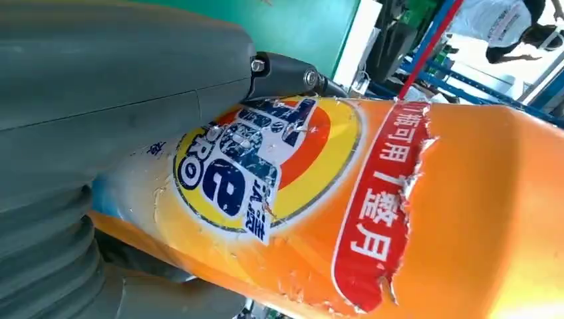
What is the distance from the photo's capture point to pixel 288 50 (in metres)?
0.579

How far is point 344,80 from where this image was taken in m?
0.936

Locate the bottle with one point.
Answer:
(399,220)
